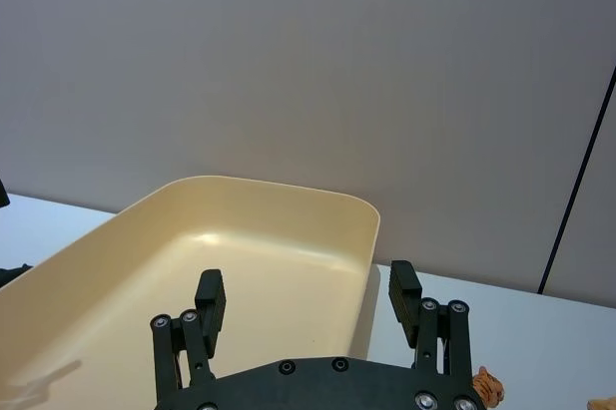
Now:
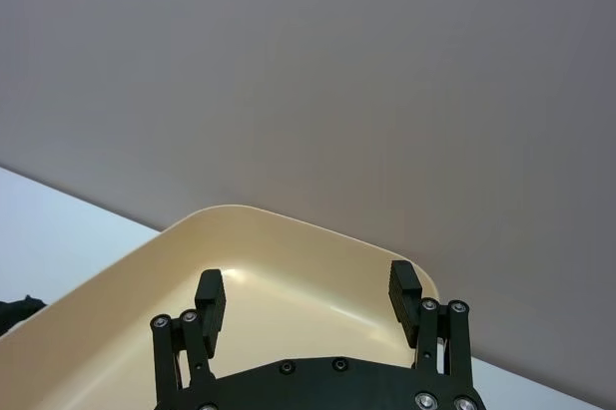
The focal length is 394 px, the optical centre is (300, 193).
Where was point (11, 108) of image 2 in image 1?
out of view
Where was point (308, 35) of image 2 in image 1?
[254, 21]
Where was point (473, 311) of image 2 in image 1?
[411, 232]
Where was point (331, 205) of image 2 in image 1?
[287, 163]
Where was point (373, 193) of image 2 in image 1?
[320, 145]
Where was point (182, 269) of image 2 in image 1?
[163, 235]
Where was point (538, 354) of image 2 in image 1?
[464, 257]
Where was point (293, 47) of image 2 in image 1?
[242, 32]
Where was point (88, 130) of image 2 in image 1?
[54, 130]
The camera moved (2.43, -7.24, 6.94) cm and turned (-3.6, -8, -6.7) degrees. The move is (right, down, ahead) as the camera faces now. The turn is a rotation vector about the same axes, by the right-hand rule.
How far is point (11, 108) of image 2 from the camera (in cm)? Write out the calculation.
In image 1: out of view, so can't triangulate
Depth ~ 54.4 cm
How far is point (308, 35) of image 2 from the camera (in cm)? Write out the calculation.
In image 1: (254, 21)
Lens distortion: small
With the camera's turn undone = (254, 21) rotated by (3.6, 8, 6.7) degrees = (331, -10)
Shift in y = -10 - 35 = -45 px
Pixels from centre = -10 - 193 = -203 px
Depth = (focal length * move down - pixels from centre * move ahead) / shift = (394 * (-7.24) - (-203) * 6.94) / (-45) = (-2852.56 - (-1408.82)) / (-45) = -1443.74 / (-45) = 32.1 cm
